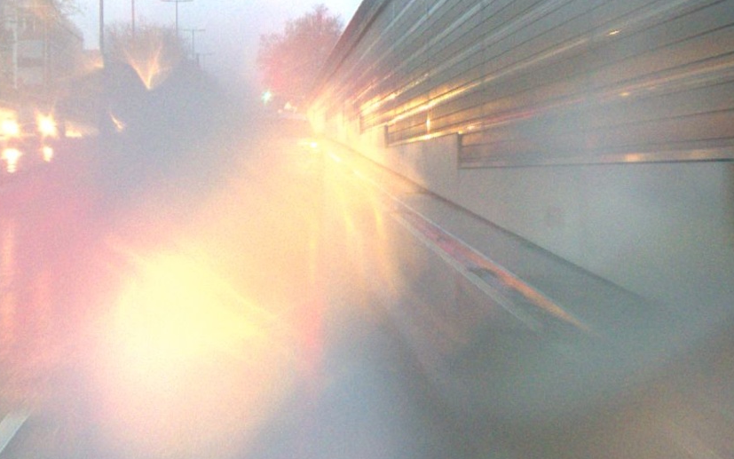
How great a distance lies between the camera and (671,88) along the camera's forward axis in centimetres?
1046

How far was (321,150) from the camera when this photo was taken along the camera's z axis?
2445 cm

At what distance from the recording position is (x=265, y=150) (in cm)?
2430

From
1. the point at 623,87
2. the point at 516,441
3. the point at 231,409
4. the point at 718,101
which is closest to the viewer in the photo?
the point at 516,441

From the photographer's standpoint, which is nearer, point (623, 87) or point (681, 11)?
point (681, 11)

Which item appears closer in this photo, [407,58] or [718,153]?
[718,153]

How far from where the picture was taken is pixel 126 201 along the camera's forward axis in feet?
210

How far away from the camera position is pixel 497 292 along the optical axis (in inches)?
503

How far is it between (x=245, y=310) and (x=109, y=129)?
40792 millimetres

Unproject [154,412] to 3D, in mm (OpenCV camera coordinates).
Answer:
(-1115, 913, 7577)

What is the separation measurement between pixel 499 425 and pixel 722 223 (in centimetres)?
269

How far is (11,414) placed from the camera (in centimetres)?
742

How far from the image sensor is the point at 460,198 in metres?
21.2

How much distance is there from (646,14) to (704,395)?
155 inches

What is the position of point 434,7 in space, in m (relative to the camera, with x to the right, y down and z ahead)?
(1.15, -3.61, 24.37)

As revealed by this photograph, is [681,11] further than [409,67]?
No

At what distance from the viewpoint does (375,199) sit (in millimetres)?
25689

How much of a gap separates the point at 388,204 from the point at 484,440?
56.7 ft

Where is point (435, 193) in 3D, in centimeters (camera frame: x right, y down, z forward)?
(116, -58, 2463)

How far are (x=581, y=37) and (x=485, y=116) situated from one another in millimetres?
5521

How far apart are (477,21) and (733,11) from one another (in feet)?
34.7

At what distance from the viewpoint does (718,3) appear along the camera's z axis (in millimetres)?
9393

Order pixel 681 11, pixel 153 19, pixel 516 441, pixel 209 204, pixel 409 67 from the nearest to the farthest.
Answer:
pixel 516 441 → pixel 681 11 → pixel 209 204 → pixel 409 67 → pixel 153 19
